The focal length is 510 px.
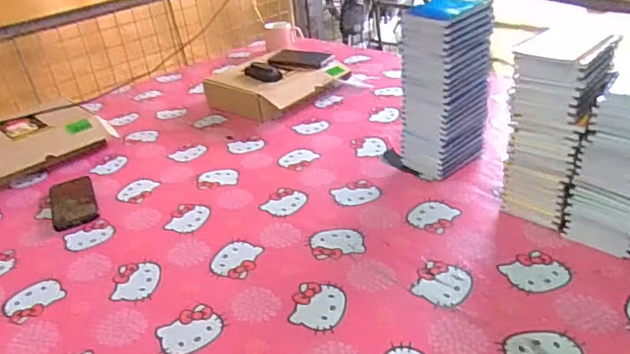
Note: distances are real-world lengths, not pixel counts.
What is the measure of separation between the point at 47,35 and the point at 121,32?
0.208m

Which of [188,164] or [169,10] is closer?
[188,164]

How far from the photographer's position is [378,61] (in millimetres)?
1488

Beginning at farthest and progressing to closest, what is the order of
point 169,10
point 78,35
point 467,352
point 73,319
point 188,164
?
point 169,10 → point 78,35 → point 188,164 → point 73,319 → point 467,352

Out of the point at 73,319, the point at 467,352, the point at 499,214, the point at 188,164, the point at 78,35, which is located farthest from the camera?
the point at 78,35

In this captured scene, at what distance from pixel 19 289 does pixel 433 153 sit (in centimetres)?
68.7

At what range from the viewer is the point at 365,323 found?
25.25 inches

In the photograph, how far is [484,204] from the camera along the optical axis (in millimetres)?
834

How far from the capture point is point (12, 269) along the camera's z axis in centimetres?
82.0

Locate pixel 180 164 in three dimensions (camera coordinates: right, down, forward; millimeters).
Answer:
(-280, -27, 1070)

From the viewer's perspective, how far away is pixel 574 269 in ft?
2.238

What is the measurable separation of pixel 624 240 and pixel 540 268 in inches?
4.40

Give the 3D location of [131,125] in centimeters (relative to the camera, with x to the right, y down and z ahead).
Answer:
(-45.1, -12.7, 126.4)

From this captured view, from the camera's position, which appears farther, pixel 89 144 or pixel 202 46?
pixel 202 46

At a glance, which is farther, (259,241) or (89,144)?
(89,144)

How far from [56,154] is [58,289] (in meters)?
0.406

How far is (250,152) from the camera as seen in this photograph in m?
1.081

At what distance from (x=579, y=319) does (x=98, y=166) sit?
0.932 meters

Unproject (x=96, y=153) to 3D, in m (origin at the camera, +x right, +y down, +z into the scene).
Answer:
(-0.485, -0.052, 1.142)

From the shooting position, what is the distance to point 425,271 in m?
0.710

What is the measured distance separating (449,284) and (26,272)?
63.9 centimetres

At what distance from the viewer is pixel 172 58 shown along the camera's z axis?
1682 mm

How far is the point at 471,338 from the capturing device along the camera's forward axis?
0.604 meters
